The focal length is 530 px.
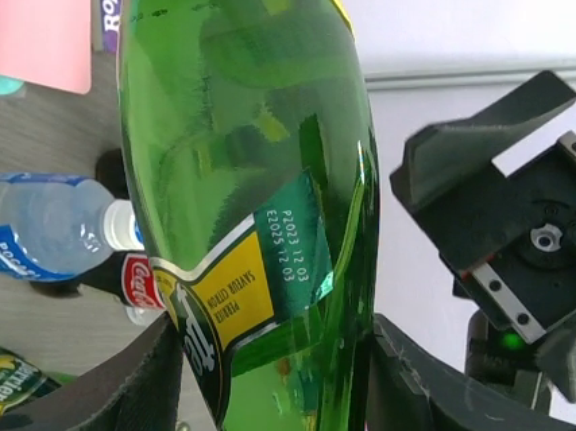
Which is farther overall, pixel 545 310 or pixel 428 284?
pixel 428 284

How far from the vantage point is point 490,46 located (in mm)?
911

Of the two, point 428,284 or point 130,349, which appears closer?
point 130,349

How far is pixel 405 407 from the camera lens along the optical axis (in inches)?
2.80

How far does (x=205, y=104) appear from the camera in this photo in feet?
0.372

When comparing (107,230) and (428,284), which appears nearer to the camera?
(107,230)

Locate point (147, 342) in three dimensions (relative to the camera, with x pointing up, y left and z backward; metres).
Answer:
(-0.025, 0.028, -0.103)

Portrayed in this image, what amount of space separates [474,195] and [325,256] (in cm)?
17.9

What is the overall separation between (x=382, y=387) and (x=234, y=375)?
0.041 m

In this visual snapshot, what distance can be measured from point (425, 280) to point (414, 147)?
0.782m

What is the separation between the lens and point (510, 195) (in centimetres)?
26.6

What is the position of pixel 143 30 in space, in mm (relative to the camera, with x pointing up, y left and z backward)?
(41, 32, -117)

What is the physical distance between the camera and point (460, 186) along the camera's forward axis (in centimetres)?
27.0

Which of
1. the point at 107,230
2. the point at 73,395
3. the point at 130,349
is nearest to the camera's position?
the point at 73,395

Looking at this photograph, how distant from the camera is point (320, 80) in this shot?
12.0 centimetres

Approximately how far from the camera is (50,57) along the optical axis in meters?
0.505

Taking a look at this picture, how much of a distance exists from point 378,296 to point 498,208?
0.732 m

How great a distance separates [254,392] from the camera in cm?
11.5

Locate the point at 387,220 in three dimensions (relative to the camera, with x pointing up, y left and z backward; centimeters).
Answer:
(-0.9, -18.8, -100.0)

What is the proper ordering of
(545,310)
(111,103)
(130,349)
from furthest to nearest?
(111,103) > (545,310) > (130,349)

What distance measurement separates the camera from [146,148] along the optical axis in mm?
115

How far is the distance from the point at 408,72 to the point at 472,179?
2.655 ft

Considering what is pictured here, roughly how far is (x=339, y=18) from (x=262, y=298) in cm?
6.9
